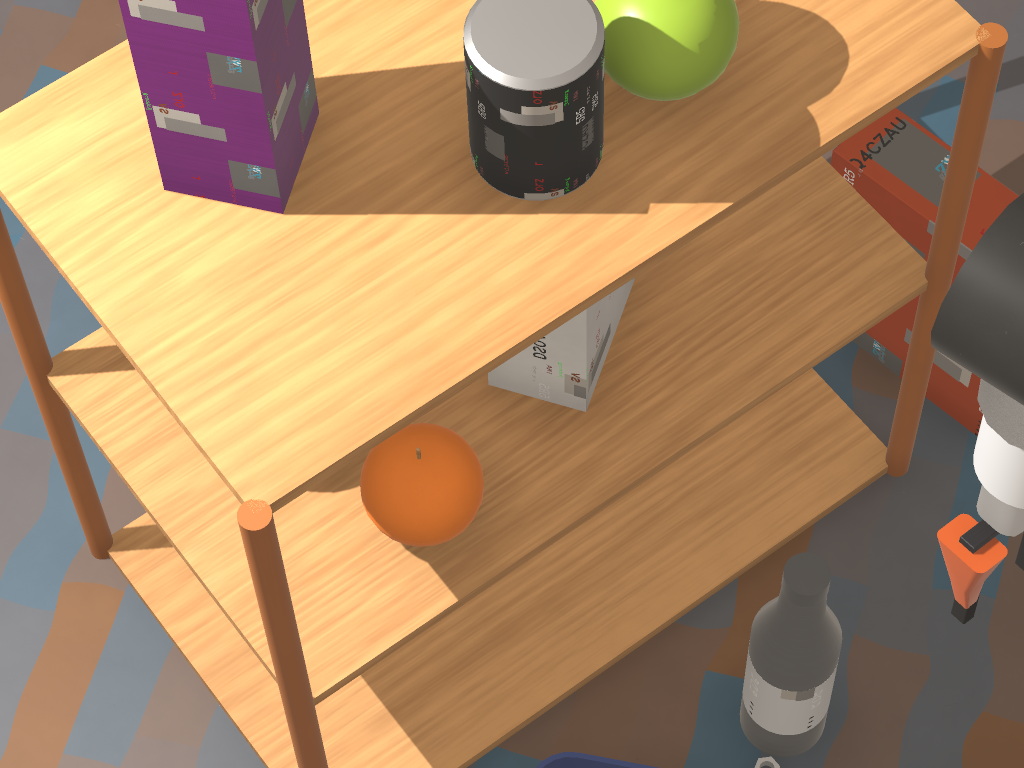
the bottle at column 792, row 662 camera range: 171 cm
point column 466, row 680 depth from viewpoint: 186 cm
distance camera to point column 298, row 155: 146 cm
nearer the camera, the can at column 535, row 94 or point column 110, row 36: The can at column 535, row 94
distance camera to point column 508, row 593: 190 cm
